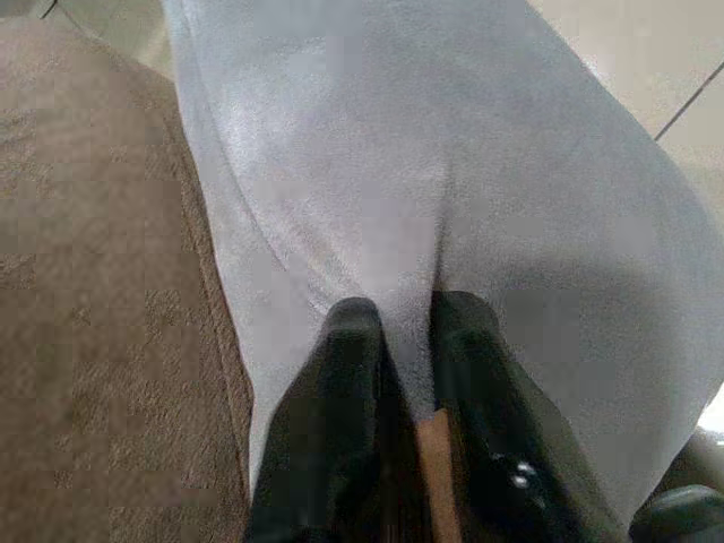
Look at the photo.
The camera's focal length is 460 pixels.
### How far does the point at column 471, row 507 lie from the point of view of this shot?
A: 12 centimetres B: 7 centimetres
B

### Could you estimate how far the point at column 252, row 295 is from the camera?
A: 14 centimetres B: 5 centimetres C: 8 centimetres D: 3 centimetres
A

### Which object lies further away from the lens, the point at column 310, row 37 or the point at column 468, row 372?
A: the point at column 468, row 372 B: the point at column 310, row 37
B

